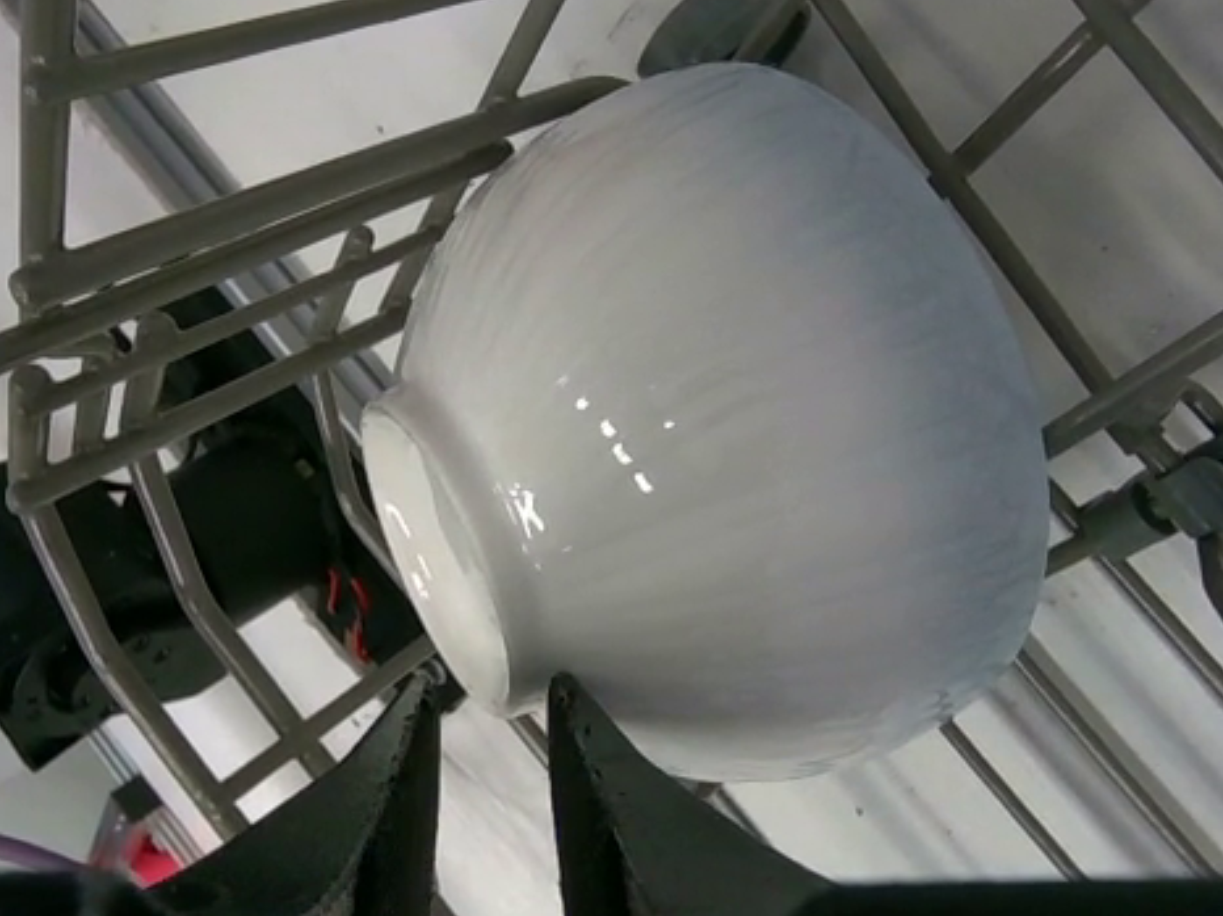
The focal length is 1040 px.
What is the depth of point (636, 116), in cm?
13.4
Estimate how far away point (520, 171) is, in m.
0.140
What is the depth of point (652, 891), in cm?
7.4
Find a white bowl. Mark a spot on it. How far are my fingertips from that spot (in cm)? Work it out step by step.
Where the fingertips would meet: at (499, 666), depth ≈ 14.9 cm
White bowl: at (725, 421), depth ≈ 12.3 cm
Ahead = object depth - fingertip depth = 12.3 - 14.9 = -2.6 cm
Right of the fingertips ≈ 2.7 cm
Down from the fingertips ≈ -3.2 cm
Straight-line distance = √(ahead² + right² + down²) = √((-2.6)² + 2.7² + (-3.2)²) = 4.9 cm
